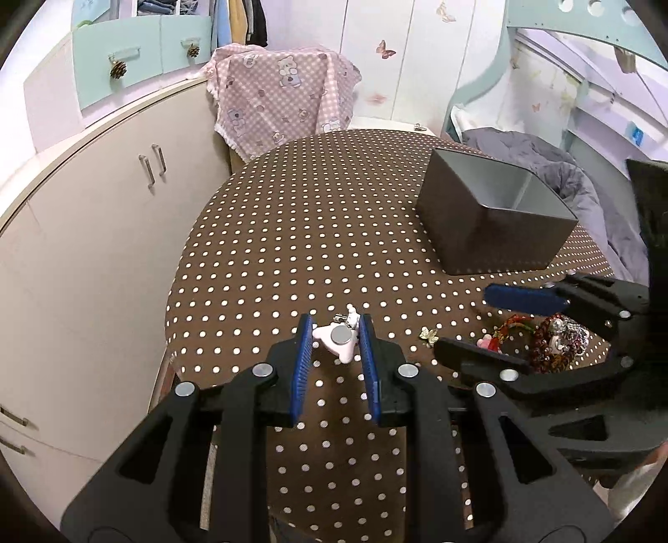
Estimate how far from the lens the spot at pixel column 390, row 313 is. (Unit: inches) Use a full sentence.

By my estimate, the spot at pixel column 390, row 313 is 6.4 in from the camera.

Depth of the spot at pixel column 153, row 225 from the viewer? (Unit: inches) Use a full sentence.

Measured from the camera, the spot at pixel column 153, row 225 is 23.6 in away.

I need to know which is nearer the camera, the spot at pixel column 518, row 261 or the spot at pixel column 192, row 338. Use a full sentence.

For the spot at pixel column 518, row 261 versus the spot at pixel column 192, row 338, closer to the camera is the spot at pixel column 192, row 338.

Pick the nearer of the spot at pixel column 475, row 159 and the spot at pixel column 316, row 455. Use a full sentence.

Looking at the spot at pixel column 475, row 159 and the spot at pixel column 316, row 455, the camera sits closer to the spot at pixel column 316, row 455.

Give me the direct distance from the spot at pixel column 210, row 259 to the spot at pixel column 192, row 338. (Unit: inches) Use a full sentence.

A straight line from the spot at pixel column 210, row 259 to the spot at pixel column 192, row 338 would be 2.6 in long.

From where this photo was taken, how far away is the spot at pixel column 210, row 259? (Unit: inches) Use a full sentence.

From the viewpoint of this photo, the spot at pixel column 210, row 259 is 7.1 in away.

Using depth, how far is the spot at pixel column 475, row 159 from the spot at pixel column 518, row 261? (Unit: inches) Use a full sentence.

As the crow flies, the spot at pixel column 475, row 159 to the spot at pixel column 518, row 261 is 4.1 in.

